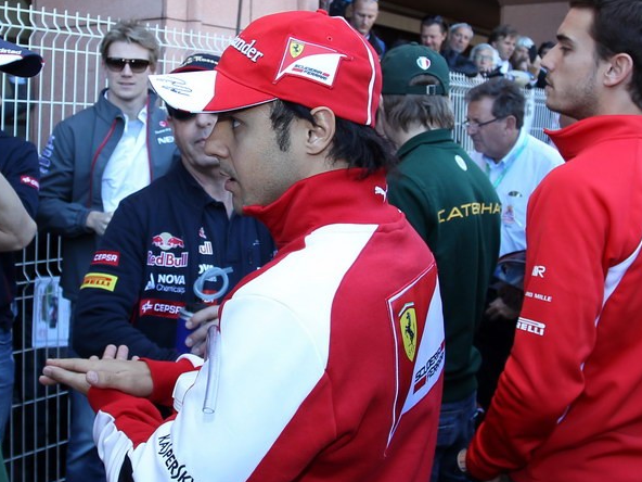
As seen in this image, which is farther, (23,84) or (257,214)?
(23,84)

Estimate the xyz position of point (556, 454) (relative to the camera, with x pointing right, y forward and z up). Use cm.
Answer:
(63, 233, -57)

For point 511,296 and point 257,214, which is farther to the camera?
point 511,296

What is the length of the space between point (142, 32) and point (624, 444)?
9.61 feet

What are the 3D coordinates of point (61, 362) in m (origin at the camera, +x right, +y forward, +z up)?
(-0.59, 1.82, -0.27)

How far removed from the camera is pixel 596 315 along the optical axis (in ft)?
7.27

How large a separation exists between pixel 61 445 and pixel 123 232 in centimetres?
231

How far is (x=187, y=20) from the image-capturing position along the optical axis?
18.3ft

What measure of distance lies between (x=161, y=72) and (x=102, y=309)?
2774 millimetres

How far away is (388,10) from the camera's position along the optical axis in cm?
1894

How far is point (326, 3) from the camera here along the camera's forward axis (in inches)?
275

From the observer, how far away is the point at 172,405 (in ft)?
6.26

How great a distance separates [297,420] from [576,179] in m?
1.17

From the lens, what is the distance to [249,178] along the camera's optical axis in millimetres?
1814

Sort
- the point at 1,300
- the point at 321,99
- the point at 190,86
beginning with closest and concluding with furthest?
1. the point at 321,99
2. the point at 190,86
3. the point at 1,300

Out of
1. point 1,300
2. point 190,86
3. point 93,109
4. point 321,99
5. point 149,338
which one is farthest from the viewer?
point 93,109

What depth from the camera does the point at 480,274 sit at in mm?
3449

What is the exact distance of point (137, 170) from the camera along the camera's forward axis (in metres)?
4.09

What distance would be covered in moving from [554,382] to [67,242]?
8.72ft

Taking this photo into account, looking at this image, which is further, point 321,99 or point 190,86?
point 190,86

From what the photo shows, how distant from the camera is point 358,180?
178cm

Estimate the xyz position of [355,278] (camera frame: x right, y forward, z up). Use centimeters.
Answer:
(6, 158, -7)

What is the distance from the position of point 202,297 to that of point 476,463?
1.01 m
